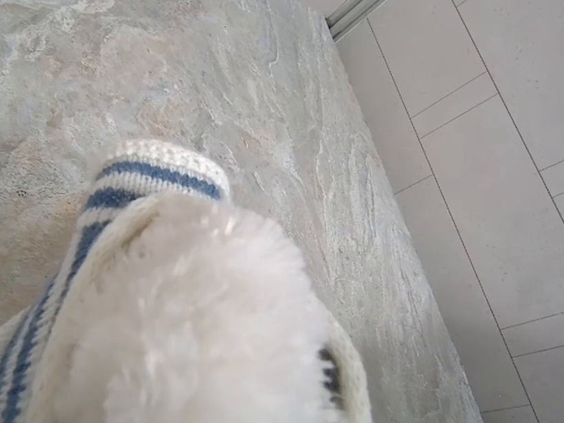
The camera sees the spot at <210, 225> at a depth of 0.10 meters.
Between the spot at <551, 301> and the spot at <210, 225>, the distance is 0.71 meters.
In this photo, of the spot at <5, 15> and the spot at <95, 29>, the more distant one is the spot at <95, 29>.
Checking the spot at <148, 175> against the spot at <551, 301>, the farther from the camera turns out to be the spot at <551, 301>.
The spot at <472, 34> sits 0.78 meters from the camera.
